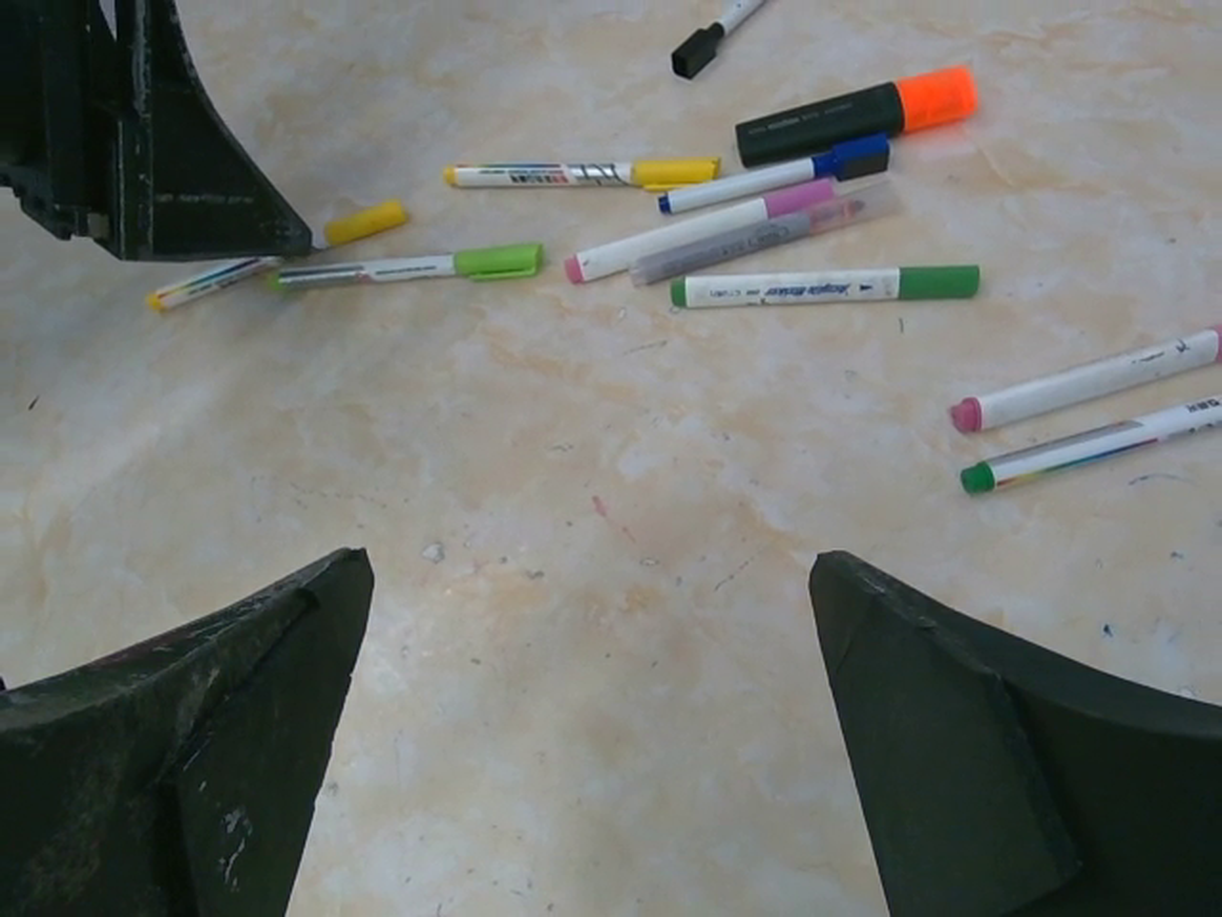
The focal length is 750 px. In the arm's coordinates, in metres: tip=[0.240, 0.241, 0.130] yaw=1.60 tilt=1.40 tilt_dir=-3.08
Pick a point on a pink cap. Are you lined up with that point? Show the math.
Pink cap: at (795, 199)
Going straight down, the gripper lands at: (660, 701)
Offset right in the picture ≈ 0.069 m
Offset up in the picture ≈ 0.207 m
Picture right, in the arm's axes = (cos(yaw), sin(yaw)) = (cos(1.60), sin(1.60)) = (-0.029, 1.000)
Picture up, in the arm's axes = (-sin(yaw), cos(yaw)) = (-1.000, -0.029)
Move = offset right × picture right + offset up × picture up = 0.069 × (-0.029, 1.000) + 0.207 × (-1.000, -0.029) = (-0.209, 0.063) m
Target = tip + move = (0.240, 0.241) + (-0.209, 0.063) = (0.031, 0.304) m
Length of the move = √((-0.209)² + 0.063²) = 0.218 m
Lined up (within 0.02 m)? 0.218 ≥ 0.02, so no
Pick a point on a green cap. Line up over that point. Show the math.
Green cap: at (503, 262)
Going straight down, the gripper lands at: (660, 701)
Offset right in the picture ≈ -0.063 m
Offset up in the picture ≈ 0.195 m
Picture right, in the arm's axes = (cos(yaw), sin(yaw)) = (cos(1.60), sin(1.60)) = (-0.029, 1.000)
Picture up, in the arm's axes = (-sin(yaw), cos(yaw)) = (-1.000, -0.029)
Move = offset right × picture right + offset up × picture up = -0.063 × (-0.029, 1.000) + 0.195 × (-1.000, -0.029) = (-0.193, -0.069) m
Target = tip + move = (0.240, 0.241) + (-0.193, -0.069) = (0.047, 0.172) m
Length of the move = √((-0.193)² + (-0.069)²) = 0.205 m
Already lined up (within 0.02 m)? 0.205 ≥ 0.02, so no
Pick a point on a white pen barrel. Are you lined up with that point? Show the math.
White pen barrel: at (1114, 373)
Going straight down, the gripper lands at: (660, 701)
Offset right in the picture ≈ 0.168 m
Offset up in the picture ≈ 0.102 m
Picture right, in the arm's axes = (cos(yaw), sin(yaw)) = (cos(1.60), sin(1.60)) = (-0.029, 1.000)
Picture up, in the arm's axes = (-sin(yaw), cos(yaw)) = (-1.000, -0.029)
Move = offset right × picture right + offset up × picture up = 0.168 × (-0.029, 1.000) + 0.102 × (-1.000, -0.029) = (-0.107, 0.165) m
Target = tip + move = (0.240, 0.241) + (-0.107, 0.165) = (0.133, 0.406) m
Length of the move = √((-0.107)² + 0.165²) = 0.197 m
Lined up (within 0.02 m)? 0.197 ≥ 0.02, so no
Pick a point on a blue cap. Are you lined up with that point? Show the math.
Blue cap: at (863, 157)
Going straight down, the gripper lands at: (660, 701)
Offset right in the picture ≈ 0.102 m
Offset up in the picture ≈ 0.225 m
Picture right, in the arm's axes = (cos(yaw), sin(yaw)) = (cos(1.60), sin(1.60)) = (-0.029, 1.000)
Picture up, in the arm's axes = (-sin(yaw), cos(yaw)) = (-1.000, -0.029)
Move = offset right × picture right + offset up × picture up = 0.102 × (-0.029, 1.000) + 0.225 × (-1.000, -0.029) = (-0.228, 0.095) m
Target = tip + move = (0.240, 0.241) + (-0.228, 0.095) = (0.012, 0.336) m
Length of the move = √((-0.228)² + 0.095²) = 0.247 m
Lined up (within 0.02 m)? 0.247 ≥ 0.02, so no
